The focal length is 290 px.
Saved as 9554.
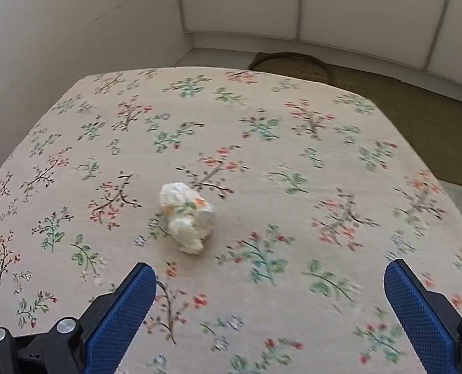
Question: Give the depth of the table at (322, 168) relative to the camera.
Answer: 9.7 inches

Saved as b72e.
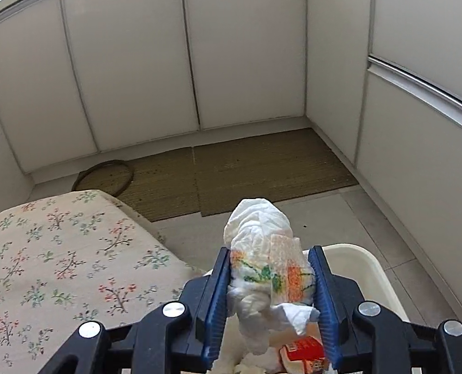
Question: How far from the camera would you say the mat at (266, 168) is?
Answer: 36.6 inches

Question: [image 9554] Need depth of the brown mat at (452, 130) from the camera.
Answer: 23.9 inches

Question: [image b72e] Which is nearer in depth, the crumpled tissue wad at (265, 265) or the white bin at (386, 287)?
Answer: the crumpled tissue wad

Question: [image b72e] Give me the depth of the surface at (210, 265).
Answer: 26.0 inches

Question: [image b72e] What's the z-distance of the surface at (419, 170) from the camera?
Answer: 18.4 inches

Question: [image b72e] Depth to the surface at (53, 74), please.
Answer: 30.8 inches

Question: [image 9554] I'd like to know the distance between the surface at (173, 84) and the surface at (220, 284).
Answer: 9.6 inches

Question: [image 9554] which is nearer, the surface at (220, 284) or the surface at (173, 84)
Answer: the surface at (220, 284)

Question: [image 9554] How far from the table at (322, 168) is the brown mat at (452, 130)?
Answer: 25.7 inches

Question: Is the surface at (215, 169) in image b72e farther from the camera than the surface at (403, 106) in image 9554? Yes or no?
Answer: yes

